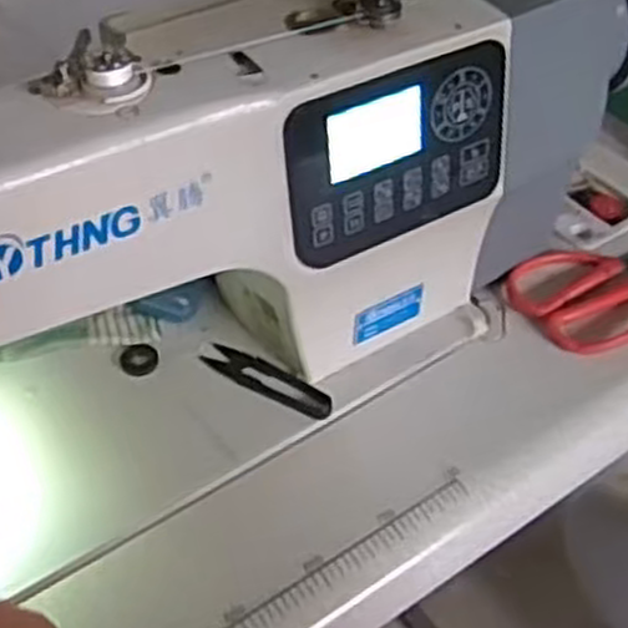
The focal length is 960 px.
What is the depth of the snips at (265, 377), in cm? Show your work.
Opposite edges: (204, 348), (332, 412)
True size ~ 9.4 cm
Size in the image = sqrt((332 - 204)**2 + (412 - 348)**2) = 143 px
Depth = focal length * true size / size in the image = 960 * 9.4 / 143 = 63.1 cm
